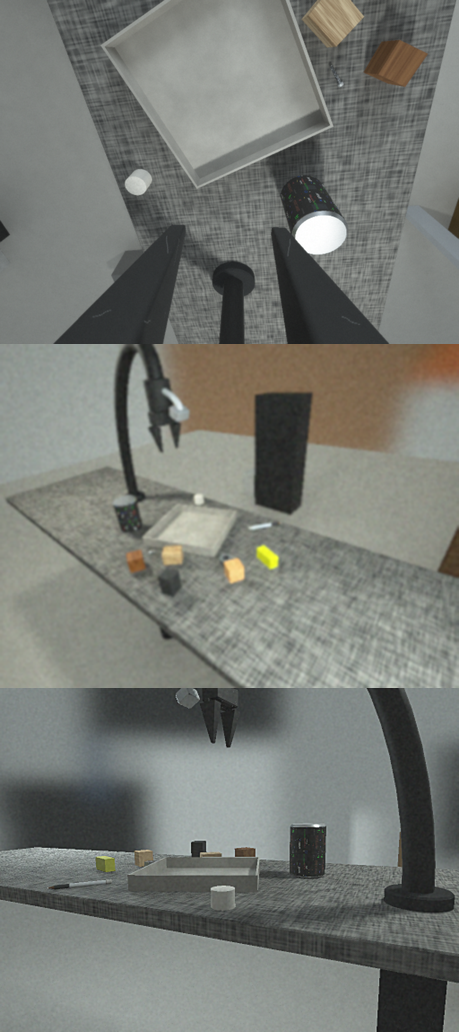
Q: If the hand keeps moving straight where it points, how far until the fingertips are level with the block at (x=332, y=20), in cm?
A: 23.0
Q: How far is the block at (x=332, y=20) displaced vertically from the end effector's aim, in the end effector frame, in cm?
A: up 11.5
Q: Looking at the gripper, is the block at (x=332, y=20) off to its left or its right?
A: right
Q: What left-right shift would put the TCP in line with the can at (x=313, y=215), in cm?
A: right 10.5
